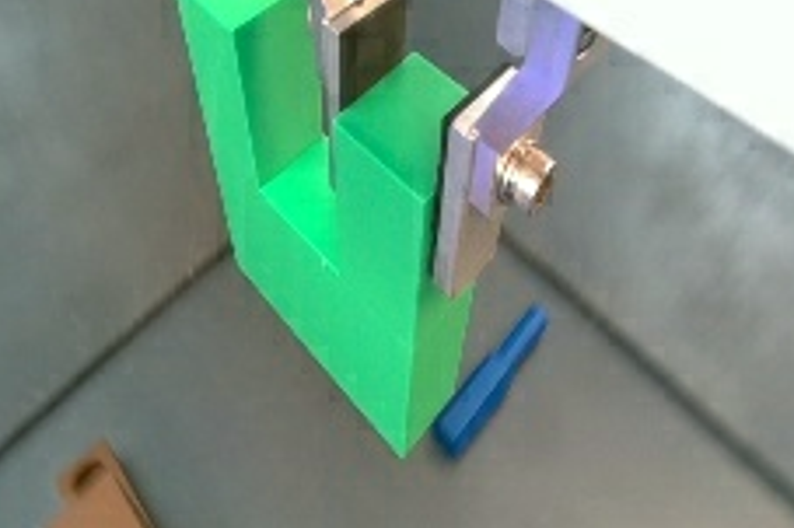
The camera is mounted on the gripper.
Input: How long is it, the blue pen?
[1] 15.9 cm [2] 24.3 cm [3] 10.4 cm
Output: 3
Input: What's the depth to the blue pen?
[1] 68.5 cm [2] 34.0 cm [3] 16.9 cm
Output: 2
